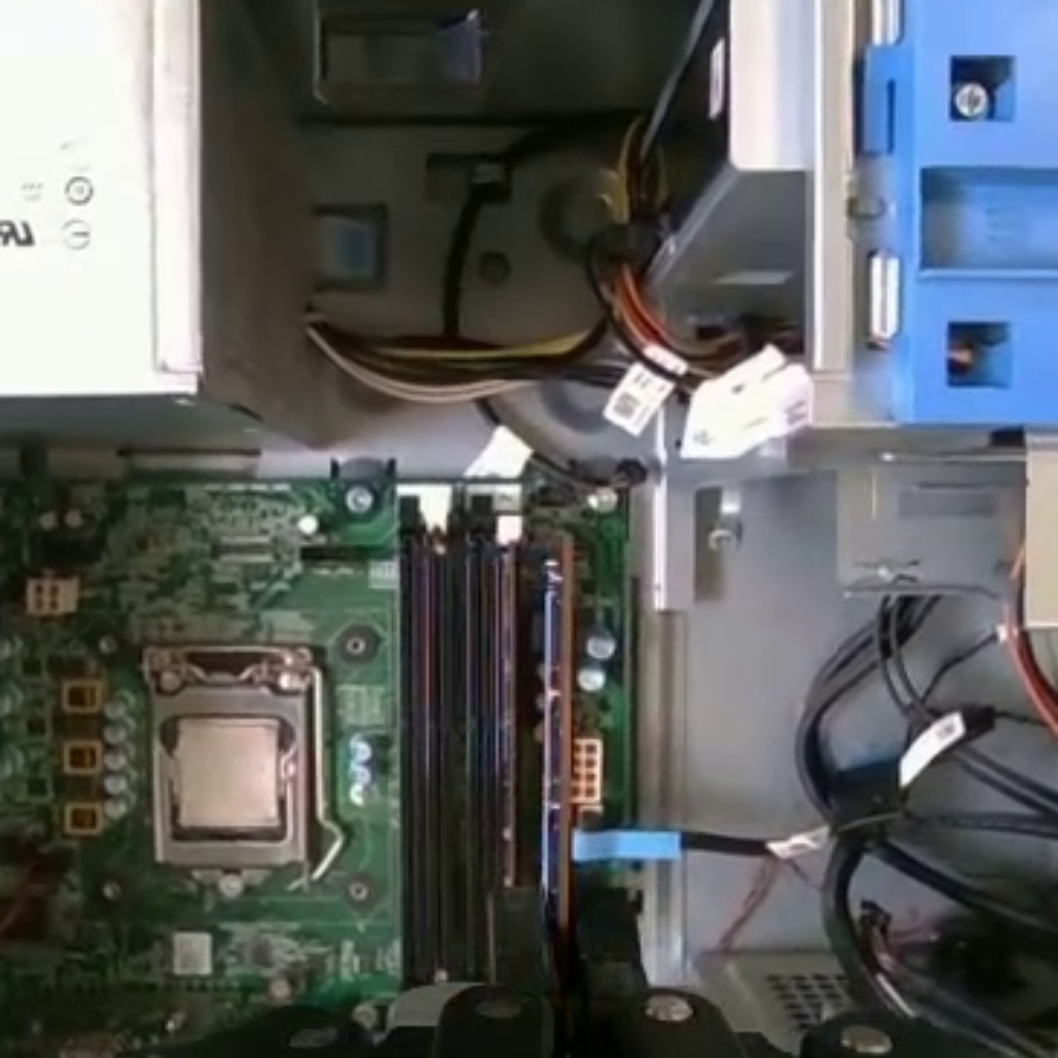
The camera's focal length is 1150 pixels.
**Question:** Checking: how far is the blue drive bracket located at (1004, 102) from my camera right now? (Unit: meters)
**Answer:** Roughly 0.188 m.

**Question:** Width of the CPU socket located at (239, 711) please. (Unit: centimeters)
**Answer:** Just about 4.9 cm.

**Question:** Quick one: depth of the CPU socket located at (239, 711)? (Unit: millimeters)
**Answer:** I'd say 341 mm.

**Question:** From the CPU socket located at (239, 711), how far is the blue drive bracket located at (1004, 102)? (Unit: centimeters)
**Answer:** Close to 24.9 cm.

